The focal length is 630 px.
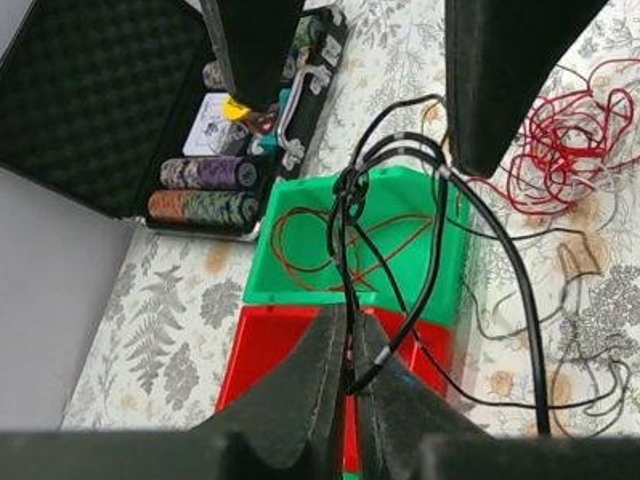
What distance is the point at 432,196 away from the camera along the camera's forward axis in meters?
0.53

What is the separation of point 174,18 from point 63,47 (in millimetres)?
157

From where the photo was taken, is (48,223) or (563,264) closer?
(563,264)

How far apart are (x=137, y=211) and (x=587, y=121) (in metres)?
0.54

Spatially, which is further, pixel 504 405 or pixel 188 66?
pixel 188 66

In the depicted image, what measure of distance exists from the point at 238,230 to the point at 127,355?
0.22m

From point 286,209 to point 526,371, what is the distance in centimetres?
26.0

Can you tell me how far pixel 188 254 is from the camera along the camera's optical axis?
77.0cm

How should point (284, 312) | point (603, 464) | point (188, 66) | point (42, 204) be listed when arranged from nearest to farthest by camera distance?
point (603, 464)
point (284, 312)
point (42, 204)
point (188, 66)

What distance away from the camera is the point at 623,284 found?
0.45 m

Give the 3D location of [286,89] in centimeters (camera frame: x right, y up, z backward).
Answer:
(-3.8, 17.2, -72.7)

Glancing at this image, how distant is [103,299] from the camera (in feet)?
2.73

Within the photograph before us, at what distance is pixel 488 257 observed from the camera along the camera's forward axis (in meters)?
0.53

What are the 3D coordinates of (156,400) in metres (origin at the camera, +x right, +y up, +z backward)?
(-0.179, -0.177, -0.700)

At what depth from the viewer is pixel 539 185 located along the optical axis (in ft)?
1.72

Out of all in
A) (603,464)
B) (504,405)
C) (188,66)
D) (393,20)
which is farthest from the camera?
(188,66)

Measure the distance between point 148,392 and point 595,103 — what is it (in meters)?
0.55

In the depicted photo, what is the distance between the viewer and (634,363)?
42.4 cm

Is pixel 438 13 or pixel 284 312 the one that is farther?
pixel 438 13

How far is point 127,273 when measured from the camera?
82.9 cm

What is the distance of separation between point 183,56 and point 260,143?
22.1 centimetres

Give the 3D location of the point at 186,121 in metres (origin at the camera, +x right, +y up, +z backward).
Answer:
(-0.172, 0.154, -0.829)

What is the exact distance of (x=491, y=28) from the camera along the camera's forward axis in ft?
0.35
